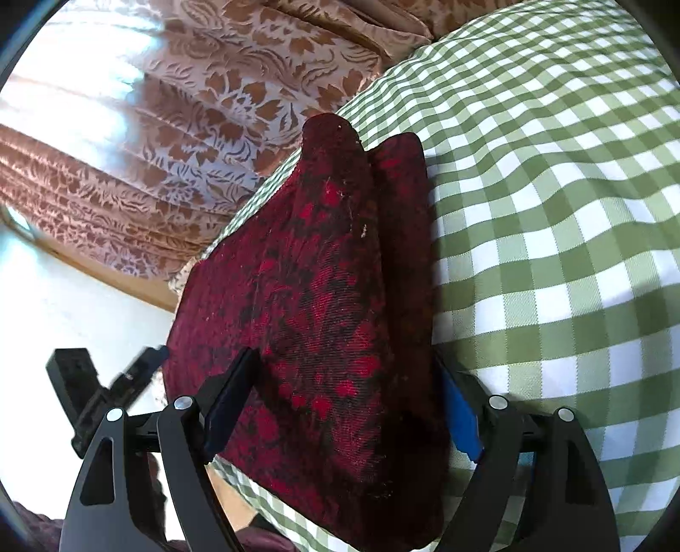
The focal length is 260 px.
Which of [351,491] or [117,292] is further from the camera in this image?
[117,292]

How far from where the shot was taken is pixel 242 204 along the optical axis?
0.667 m

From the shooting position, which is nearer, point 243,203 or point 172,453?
point 172,453

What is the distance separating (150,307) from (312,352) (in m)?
2.180

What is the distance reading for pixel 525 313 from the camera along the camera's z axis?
85mm

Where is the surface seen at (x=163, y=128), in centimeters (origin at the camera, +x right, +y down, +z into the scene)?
(-37.2, -32.6, 38.8)

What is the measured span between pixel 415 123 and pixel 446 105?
36 mm

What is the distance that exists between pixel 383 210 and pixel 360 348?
85mm

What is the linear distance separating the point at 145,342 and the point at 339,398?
2.134 meters

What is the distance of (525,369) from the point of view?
3.01 inches

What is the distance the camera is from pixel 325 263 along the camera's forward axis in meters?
0.108

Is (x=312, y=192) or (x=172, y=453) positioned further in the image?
(x=312, y=192)

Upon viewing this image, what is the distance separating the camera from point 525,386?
0.074 m

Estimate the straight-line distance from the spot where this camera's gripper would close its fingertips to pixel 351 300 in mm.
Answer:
45

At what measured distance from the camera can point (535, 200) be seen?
96 mm

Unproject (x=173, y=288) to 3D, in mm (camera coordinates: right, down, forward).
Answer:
(-807, 28, 1087)

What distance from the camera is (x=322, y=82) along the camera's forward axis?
1.246 feet

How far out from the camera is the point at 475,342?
96 millimetres

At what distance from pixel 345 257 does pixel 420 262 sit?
0.140ft

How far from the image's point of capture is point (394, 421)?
0.086 meters

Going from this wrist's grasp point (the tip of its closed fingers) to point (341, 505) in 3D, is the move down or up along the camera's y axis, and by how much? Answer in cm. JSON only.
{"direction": "down", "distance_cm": 5.5}

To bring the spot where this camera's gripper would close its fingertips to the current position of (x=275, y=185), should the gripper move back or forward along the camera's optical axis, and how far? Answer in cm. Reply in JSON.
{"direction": "forward", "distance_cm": 31.7}

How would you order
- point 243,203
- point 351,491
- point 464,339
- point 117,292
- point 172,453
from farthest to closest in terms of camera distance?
point 117,292 → point 243,203 → point 464,339 → point 351,491 → point 172,453

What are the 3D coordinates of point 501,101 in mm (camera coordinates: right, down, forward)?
(124, -140, 137)

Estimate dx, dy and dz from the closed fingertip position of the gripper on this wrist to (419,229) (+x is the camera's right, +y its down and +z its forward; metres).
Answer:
(0.040, -0.065, 0.002)

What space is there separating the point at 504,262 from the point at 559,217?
35 millimetres

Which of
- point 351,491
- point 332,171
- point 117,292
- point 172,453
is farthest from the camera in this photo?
point 117,292
